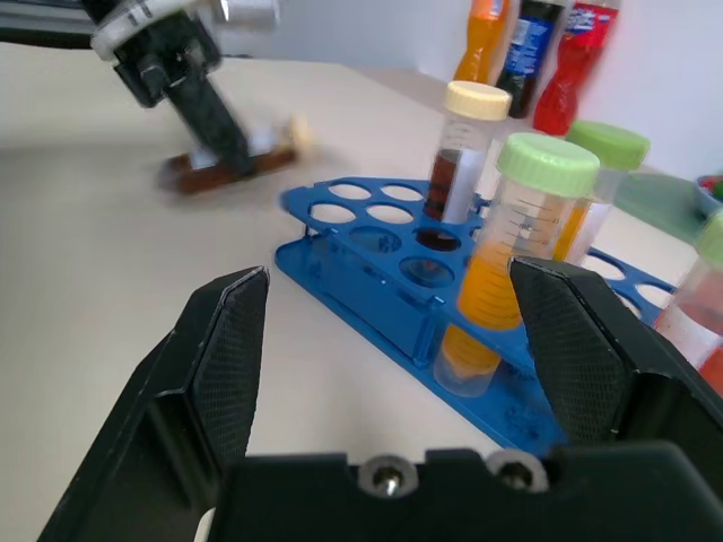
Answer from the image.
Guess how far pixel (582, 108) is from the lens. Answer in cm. 67.0 centimeters
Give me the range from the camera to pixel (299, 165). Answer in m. 0.405 meters
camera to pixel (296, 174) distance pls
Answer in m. 0.390 meters
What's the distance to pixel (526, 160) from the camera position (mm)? 148 millimeters
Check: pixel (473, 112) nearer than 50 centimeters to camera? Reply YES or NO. YES
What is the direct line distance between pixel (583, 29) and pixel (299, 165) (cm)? 46.7 centimeters
